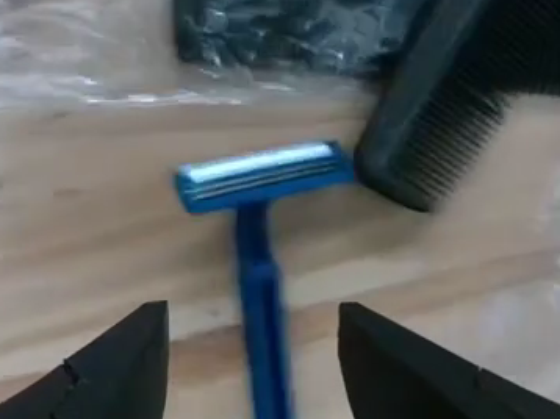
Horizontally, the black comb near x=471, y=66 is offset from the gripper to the right.
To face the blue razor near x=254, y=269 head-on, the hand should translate 0.001 m right and 0.006 m up.
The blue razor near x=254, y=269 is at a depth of 0.123 m.
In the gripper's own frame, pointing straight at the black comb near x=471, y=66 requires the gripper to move up.
